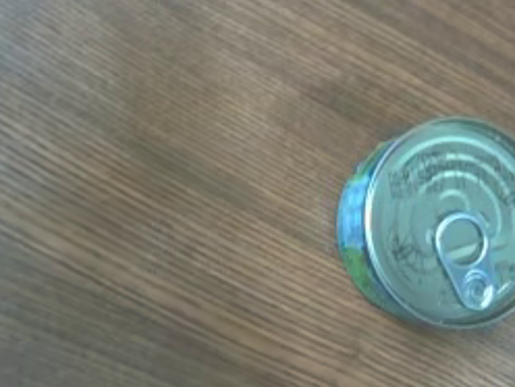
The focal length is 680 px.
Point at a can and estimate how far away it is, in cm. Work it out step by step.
Location: (443, 217)
Endpoints: (426, 321), (466, 119)
Apparent size = sqrt((466 - 426)^2 + (321 - 119)^2) = 206 px
Physical size ≈ 7.4 cm
Depth = focal length * physical size / apparent size = 680 * 7.4 / 206 = 24.4 cm
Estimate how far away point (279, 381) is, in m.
0.257
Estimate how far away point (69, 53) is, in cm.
24.0
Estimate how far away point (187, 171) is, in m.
0.250
